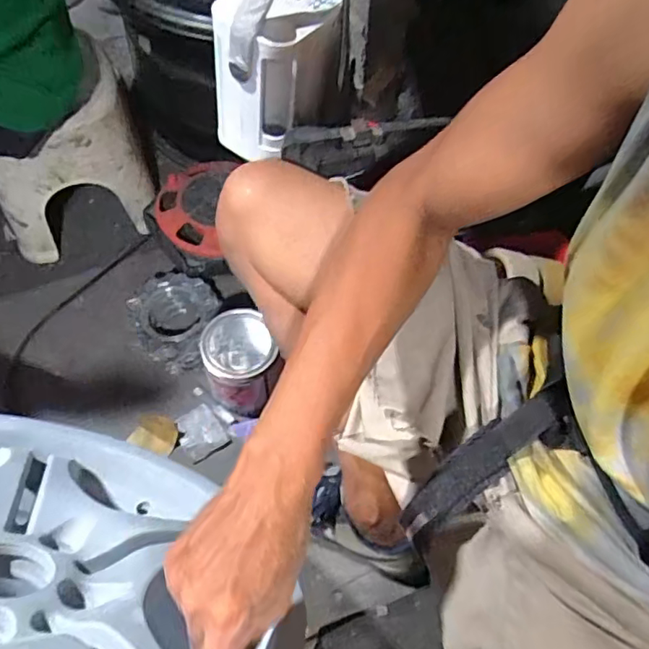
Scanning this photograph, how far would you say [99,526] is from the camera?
496 mm

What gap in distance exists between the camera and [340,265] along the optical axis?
1.309ft

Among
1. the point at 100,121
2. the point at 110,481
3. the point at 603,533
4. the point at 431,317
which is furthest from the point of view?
the point at 100,121

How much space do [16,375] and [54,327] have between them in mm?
103

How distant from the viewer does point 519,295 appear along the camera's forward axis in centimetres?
48.8

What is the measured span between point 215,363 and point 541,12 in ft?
3.018

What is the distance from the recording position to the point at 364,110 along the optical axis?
0.589 metres

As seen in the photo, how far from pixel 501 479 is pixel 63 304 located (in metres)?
0.707

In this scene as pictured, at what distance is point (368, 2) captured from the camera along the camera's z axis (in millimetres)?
491

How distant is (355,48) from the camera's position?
0.540 meters

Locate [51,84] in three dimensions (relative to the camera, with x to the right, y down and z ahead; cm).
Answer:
(-32.6, -28.7, 65.6)

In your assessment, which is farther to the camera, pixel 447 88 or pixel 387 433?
pixel 447 88

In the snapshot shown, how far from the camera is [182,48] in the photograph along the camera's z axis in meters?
0.766

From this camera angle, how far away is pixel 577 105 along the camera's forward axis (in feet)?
0.900

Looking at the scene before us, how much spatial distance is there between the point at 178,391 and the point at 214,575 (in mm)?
485

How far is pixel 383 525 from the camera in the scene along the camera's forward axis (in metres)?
0.613

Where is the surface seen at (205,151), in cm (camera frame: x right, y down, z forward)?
(-21.4, -31.1, 98.7)

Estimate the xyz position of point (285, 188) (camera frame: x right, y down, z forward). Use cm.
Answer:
(-3.6, -12.4, 50.5)

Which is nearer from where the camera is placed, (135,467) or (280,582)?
(280,582)

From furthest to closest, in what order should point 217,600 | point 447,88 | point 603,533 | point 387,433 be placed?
point 447,88, point 387,433, point 603,533, point 217,600

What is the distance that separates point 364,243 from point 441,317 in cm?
14.5

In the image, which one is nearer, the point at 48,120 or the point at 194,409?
the point at 48,120

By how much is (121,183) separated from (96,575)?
0.582 metres
